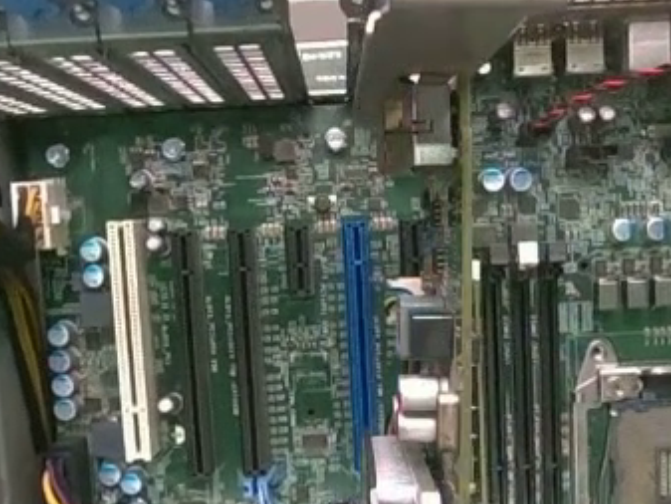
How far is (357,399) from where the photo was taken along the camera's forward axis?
28.4 centimetres

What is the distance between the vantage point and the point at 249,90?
25.5cm

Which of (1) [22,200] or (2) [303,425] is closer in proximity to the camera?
(1) [22,200]

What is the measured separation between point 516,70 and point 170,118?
123mm

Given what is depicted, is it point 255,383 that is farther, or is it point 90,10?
point 255,383

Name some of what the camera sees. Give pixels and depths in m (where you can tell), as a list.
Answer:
- gpu (464,329)
- motherboard (291,389): 0.289 m

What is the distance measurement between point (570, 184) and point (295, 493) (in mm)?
153

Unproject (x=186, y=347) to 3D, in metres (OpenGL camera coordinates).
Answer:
(-0.053, -0.034, -0.281)

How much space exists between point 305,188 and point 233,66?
77 mm

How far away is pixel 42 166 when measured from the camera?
0.289m

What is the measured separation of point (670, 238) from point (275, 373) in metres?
0.153

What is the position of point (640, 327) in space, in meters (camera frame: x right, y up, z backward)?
(0.113, -0.028, -0.286)

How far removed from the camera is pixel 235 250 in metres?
0.281

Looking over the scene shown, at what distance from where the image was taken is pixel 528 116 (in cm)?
28.4

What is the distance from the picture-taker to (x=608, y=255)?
28.6cm

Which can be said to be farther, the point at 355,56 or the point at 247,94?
the point at 247,94

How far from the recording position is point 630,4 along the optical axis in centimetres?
24.5

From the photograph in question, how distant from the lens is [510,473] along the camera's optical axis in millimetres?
287
